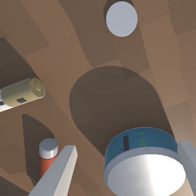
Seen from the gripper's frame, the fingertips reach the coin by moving 0.2 inches to the left, 3.3 inches up and 1.6 inches forward.
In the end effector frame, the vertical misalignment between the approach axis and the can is 1.3 inches down.
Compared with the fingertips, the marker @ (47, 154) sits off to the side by 3.1 inches to the left.
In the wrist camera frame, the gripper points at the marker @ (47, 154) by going down.
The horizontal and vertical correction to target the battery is 3.4 inches to the left and 1.1 inches up.
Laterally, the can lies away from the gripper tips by 0.7 inches to the right.
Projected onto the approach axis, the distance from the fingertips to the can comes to 0.6 inches.
